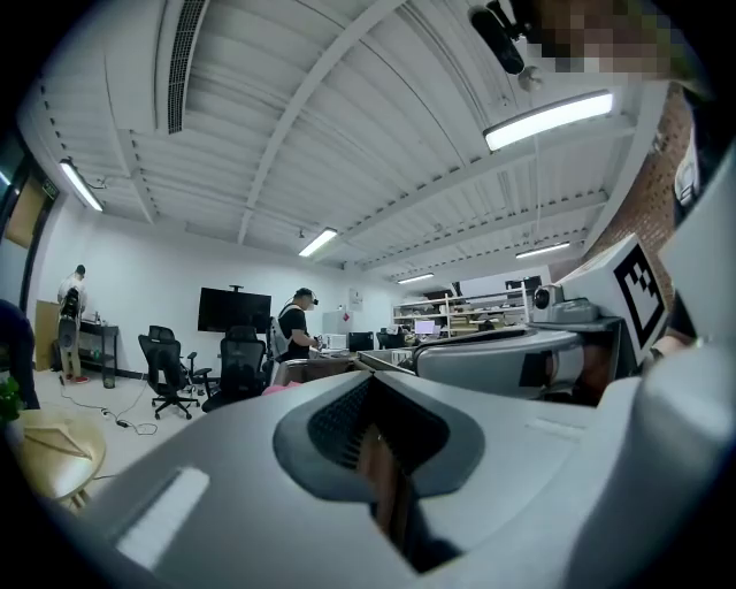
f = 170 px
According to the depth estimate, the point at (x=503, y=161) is 1.58 m from the camera.
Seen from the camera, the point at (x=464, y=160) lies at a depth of 1.86 m.
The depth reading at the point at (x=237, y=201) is 2.26 m.
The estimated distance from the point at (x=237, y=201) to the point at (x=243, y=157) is 0.86 m.
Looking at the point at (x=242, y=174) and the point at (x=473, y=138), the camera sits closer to the point at (x=473, y=138).
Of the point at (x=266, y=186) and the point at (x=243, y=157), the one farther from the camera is the point at (x=266, y=186).
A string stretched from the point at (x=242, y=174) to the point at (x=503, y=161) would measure 3.43 m.
